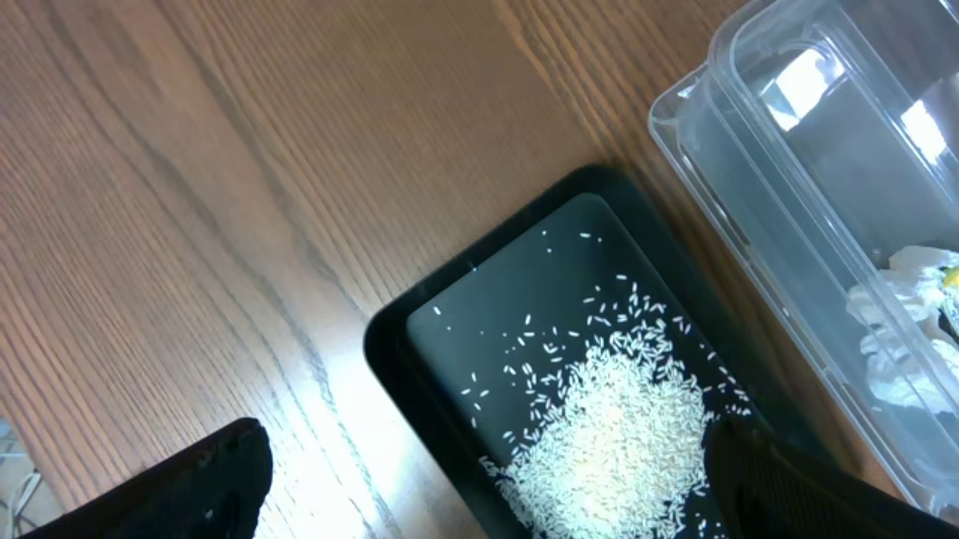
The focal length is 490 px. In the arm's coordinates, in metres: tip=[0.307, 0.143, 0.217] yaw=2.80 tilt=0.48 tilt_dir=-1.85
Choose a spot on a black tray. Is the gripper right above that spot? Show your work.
Black tray: pixel (528, 271)
Where the gripper would land: (492, 330)
Error right in the picture ≈ 0.023 m
Error up in the picture ≈ 0.040 m
Picture right, in the arm's axes = (cos(yaw), sin(yaw)) = (cos(2.80), sin(2.80)) = (-0.942, 0.335)
Picture up, in the arm's axes = (-sin(yaw), cos(yaw)) = (-0.335, -0.942)
Move = error right × picture right + error up × picture up = 0.023 × (-0.942, 0.335) + 0.040 × (-0.335, -0.942) = (-0.035, -0.030) m
New position = tip + move = (0.307, 0.143) + (-0.035, -0.030) = (0.272, 0.113) m
Length of the move = √((-0.035)² + (-0.030)²) = 0.046 m
Lined up (within 0.02 m)? 0.046 ≥ 0.02, so no
